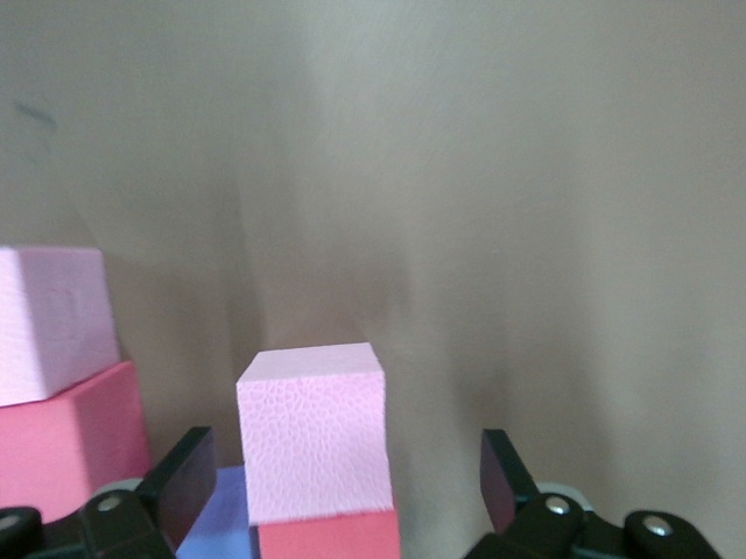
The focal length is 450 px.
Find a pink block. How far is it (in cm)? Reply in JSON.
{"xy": [311, 402], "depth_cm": 16.2}
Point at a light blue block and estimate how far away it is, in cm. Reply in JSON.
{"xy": [218, 535], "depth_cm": 18.6}
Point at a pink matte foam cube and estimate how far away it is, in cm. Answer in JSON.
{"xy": [71, 443], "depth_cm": 18.2}
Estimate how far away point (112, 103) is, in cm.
22.6
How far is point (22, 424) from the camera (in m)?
0.178
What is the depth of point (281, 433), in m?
0.162
